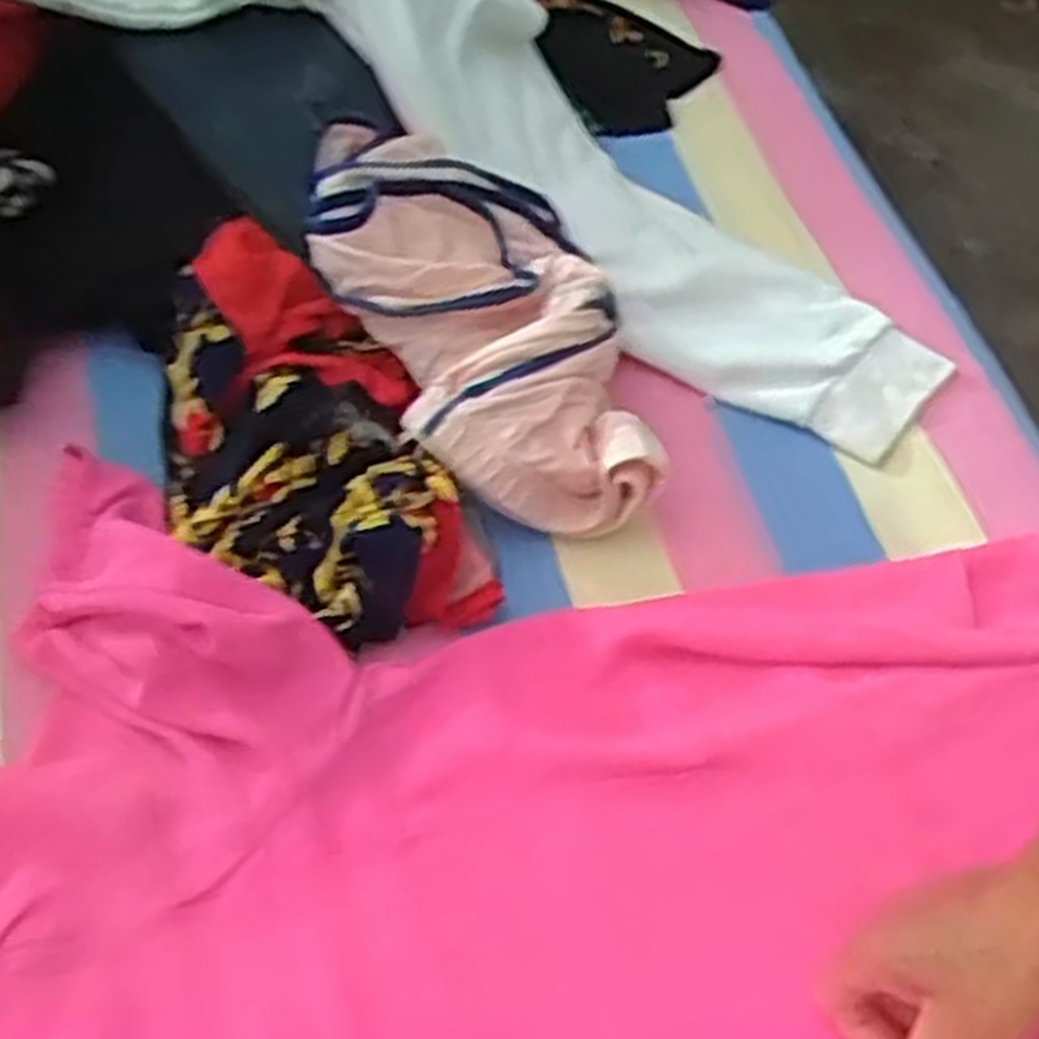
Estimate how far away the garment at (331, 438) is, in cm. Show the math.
Opposite edges: (213, 232), (391, 642)
True size: about 22.5 cm
Size in pixels = sqrt((391 - 213)^2 + (642 - 232)^2) = 447 px
Focal length: about 1130 px
Depth = focal length * true size / size in pixels = 1130 * 22.5 / 447 = 56.9 cm
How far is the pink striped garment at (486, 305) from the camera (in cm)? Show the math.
Opposite edges: (360, 123), (598, 536)
True size: about 25.1 cm
Size in pixels = sqrt((598 - 360)^2 + (536 - 123)^2) = 477 px
Depth = focal length * true size / size in pixels = 1130 * 25.1 / 477 = 59.5 cm
